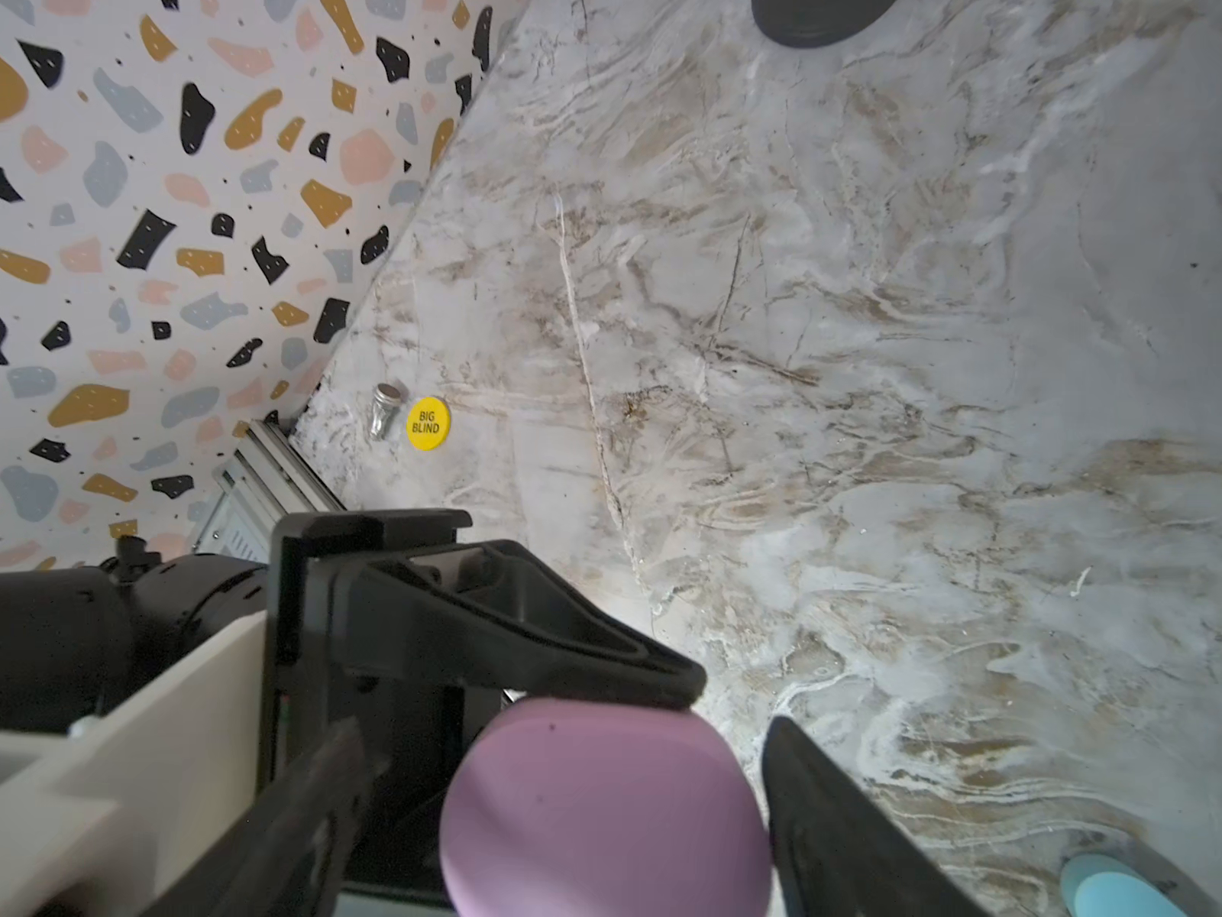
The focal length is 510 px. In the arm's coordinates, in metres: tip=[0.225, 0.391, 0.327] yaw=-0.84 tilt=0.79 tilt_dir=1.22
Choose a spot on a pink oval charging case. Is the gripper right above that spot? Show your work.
Pink oval charging case: pixel (602, 811)
Spot straight below the gripper: (565, 747)
Offset right in the image ≈ 0.009 m
Offset up in the image ≈ -0.007 m
Image right, in the arm's axes = (cos(yaw), sin(yaw)) = (cos(-0.84), sin(-0.84)) = (0.667, -0.745)
Image up, in the arm's axes = (-sin(yaw), cos(yaw)) = (0.745, 0.667)
Move = offset right × image right + offset up × image up = 0.009 × (0.667, -0.745) + (-0.007) × (0.745, 0.667) = (0.001, -0.011) m
New position = tip + move = (0.225, 0.391) + (0.001, -0.011) = (0.226, 0.380) m
Length of the move = √(0.001² + (-0.011)²) = 0.011 m
Lined up (within 0.02 m)? 0.011 < 0.02, so yes
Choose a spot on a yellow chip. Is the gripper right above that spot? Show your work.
Yellow chip: pixel (427, 424)
Spot straight below the gripper: (565, 747)
Offset right in the image ≈ -0.288 m
Offset up in the image ≈ 0.164 m
Image right, in the arm's axes = (cos(yaw), sin(yaw)) = (cos(-0.84), sin(-0.84)) = (0.667, -0.745)
Image up, in the arm's axes = (-sin(yaw), cos(yaw)) = (0.745, 0.667)
Move = offset right × image right + offset up × image up = -0.288 × (0.667, -0.745) + 0.164 × (0.745, 0.667) = (-0.070, 0.324) m
New position = tip + move = (0.225, 0.391) + (-0.070, 0.324) = (0.155, 0.715) m
Length of the move = √((-0.070)² + 0.324²) = 0.331 m
Lined up (within 0.02 m)? 0.331 ≥ 0.02, so no
